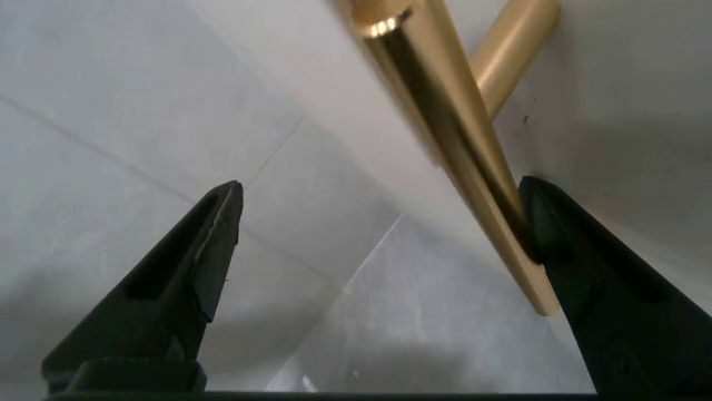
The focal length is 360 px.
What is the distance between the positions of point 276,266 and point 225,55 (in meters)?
0.41

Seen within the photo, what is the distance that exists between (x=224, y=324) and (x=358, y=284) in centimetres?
31.6

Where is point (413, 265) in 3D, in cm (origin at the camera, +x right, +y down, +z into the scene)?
(13.1, 15.0, 82.2)

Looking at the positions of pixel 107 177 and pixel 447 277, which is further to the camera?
pixel 447 277

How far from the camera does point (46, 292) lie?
0.52 metres

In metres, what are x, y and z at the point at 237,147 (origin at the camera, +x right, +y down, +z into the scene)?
(-0.187, -0.082, 0.580)

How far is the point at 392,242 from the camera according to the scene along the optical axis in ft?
2.88

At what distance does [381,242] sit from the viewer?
34.99 inches

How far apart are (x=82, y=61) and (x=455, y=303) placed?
0.71 meters

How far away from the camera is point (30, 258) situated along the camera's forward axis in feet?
1.60

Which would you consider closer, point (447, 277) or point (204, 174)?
point (204, 174)

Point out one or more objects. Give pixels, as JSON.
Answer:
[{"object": "door handle", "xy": [446, 111]}]

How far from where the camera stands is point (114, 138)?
48.2 centimetres

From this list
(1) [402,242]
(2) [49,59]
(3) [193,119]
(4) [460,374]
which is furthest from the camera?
(1) [402,242]

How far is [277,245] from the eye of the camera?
0.72 metres

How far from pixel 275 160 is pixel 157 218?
20.5 centimetres

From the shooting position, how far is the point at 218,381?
796 millimetres

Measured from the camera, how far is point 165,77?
0.48 meters
